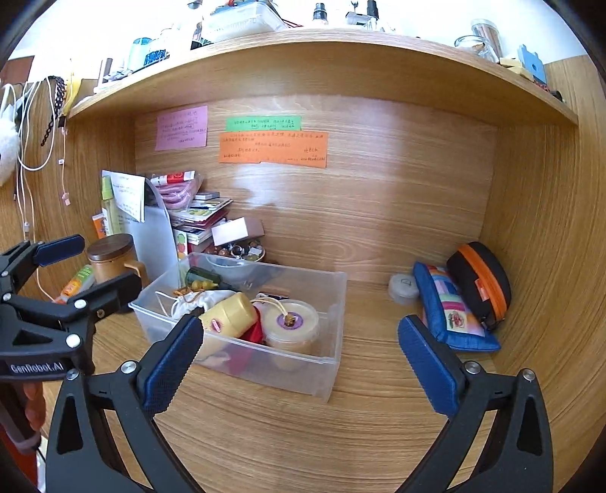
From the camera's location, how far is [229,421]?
0.618 feet

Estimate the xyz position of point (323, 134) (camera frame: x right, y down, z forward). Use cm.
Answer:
(4.0, -19.8, 35.9)

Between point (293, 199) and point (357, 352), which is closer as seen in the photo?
point (357, 352)

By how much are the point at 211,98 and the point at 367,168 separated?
31.0 cm

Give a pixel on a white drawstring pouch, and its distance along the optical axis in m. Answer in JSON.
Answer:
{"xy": [193, 300], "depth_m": 0.268}

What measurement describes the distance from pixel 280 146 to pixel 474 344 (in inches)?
17.14

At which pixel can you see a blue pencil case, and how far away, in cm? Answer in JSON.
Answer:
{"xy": [451, 311], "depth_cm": 26.6}

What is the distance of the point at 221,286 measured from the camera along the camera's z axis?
0.347 m

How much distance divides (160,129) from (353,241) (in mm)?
485

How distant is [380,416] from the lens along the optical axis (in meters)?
0.197

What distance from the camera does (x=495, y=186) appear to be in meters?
0.293

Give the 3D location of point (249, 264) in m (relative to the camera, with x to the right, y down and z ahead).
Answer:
(-0.075, 0.018, 0.349)

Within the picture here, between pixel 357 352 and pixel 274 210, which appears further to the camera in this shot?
pixel 274 210

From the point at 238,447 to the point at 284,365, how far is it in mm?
101

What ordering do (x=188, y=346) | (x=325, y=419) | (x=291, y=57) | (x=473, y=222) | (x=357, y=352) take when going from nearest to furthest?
(x=188, y=346) → (x=291, y=57) → (x=325, y=419) → (x=357, y=352) → (x=473, y=222)

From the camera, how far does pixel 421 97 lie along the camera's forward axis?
0.255 metres

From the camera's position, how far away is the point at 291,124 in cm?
36.1

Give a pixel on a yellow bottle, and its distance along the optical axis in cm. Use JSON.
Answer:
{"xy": [227, 313], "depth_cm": 23.9}

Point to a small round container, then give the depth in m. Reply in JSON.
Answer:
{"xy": [403, 288], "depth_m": 0.384}

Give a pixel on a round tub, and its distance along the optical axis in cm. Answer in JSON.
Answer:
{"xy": [292, 322], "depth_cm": 24.5}

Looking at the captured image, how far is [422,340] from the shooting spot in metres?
0.081

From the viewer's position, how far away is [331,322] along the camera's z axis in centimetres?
33.2

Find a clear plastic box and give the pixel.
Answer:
(335, 303)
